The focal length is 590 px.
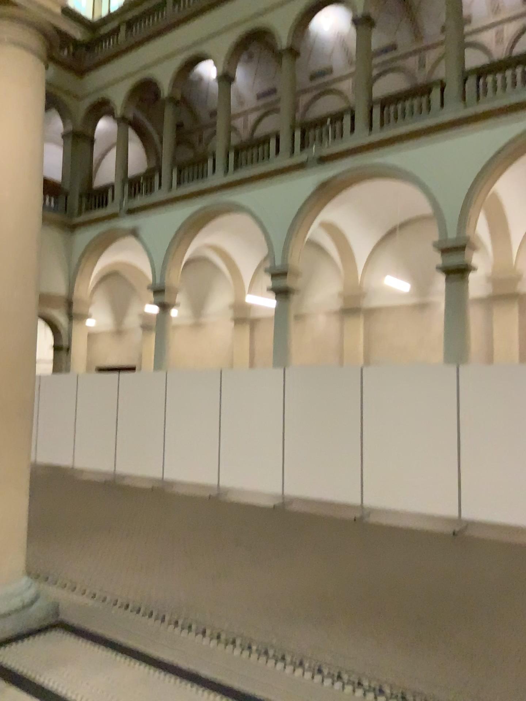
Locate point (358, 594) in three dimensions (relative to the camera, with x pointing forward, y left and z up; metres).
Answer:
(4.24, -0.69, -1.78)

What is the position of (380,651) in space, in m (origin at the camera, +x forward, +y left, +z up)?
(3.59, -0.71, -1.85)

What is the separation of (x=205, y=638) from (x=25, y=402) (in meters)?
1.95

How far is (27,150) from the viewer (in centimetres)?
405

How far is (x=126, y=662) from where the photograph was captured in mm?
3467

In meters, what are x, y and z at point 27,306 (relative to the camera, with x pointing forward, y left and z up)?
(3.99, 1.61, 0.28)

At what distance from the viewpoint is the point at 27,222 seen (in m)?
4.04

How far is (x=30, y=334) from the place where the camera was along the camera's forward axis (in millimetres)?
4008

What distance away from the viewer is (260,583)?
14.6 feet

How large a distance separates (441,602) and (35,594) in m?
2.73

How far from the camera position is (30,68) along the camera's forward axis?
4145mm

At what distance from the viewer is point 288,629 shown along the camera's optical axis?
382 centimetres

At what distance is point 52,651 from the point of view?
3.47 metres

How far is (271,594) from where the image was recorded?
4.27 m
